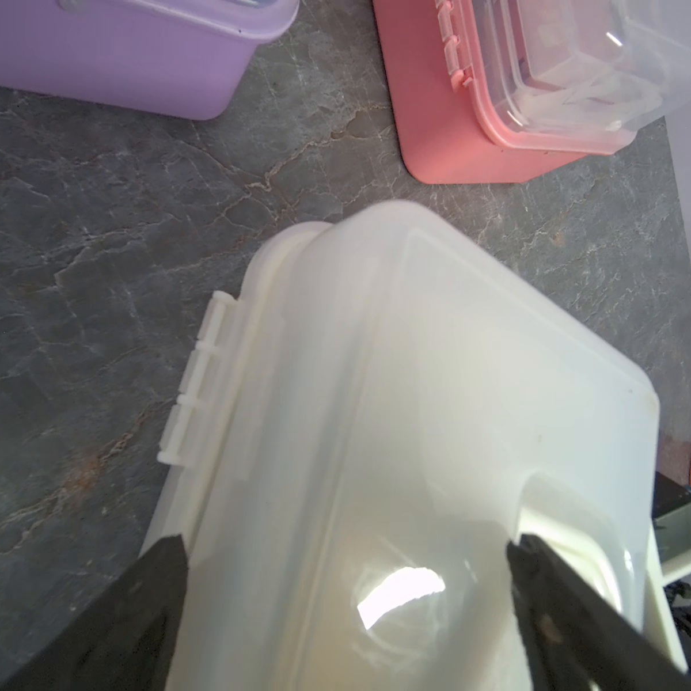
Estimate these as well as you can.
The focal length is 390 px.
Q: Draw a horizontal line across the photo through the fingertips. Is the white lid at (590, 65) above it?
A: Yes.
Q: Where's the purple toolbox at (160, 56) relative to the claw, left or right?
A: The answer is left.
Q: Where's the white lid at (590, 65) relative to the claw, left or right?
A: The answer is right.
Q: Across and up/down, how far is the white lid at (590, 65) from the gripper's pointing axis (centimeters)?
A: Go 11.6 centimeters right and 11.3 centimeters up.
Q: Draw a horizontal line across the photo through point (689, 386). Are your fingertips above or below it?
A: In the photo, the fingertips are below point (689, 386).
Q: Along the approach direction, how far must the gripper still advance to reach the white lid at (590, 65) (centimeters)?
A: The white lid at (590, 65) is 15.1 centimeters ahead.
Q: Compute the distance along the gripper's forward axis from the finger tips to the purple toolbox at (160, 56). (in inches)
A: About 4.2 inches, forward only.
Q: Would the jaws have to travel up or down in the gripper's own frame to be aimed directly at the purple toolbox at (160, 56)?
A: You'd move up.
